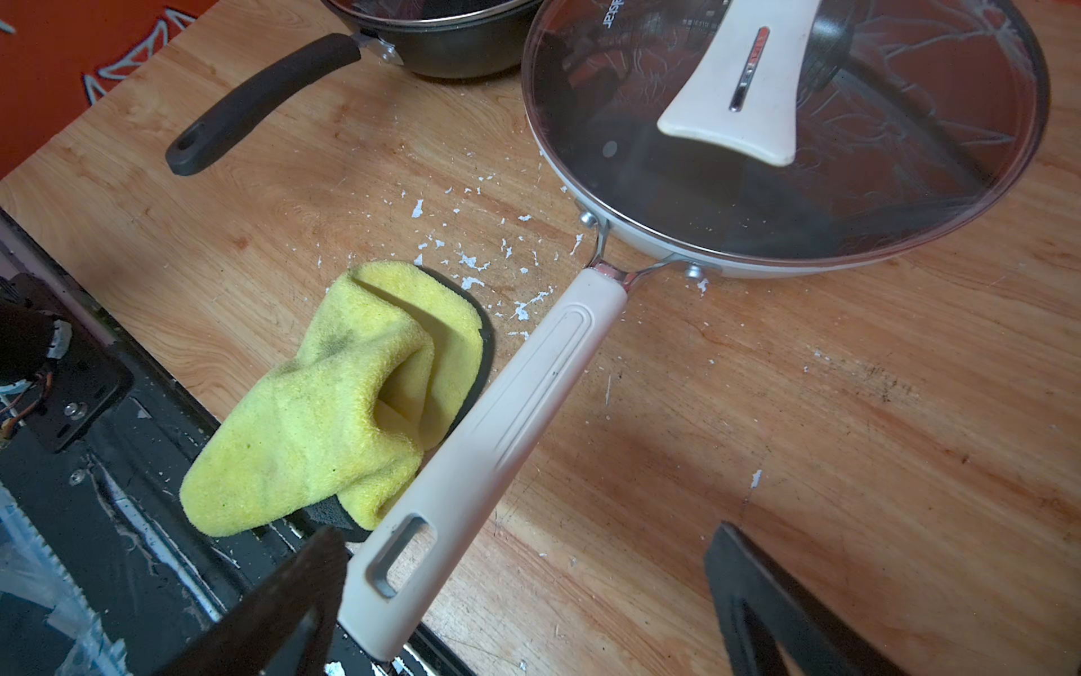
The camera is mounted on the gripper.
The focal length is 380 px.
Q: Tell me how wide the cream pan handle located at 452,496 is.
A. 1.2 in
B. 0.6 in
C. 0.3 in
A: A. 1.2 in
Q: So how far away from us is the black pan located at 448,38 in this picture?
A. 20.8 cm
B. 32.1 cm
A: B. 32.1 cm
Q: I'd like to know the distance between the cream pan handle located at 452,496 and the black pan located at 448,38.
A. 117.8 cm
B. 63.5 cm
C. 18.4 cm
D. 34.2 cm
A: D. 34.2 cm
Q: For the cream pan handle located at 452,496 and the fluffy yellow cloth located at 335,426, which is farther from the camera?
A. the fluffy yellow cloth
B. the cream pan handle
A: A. the fluffy yellow cloth
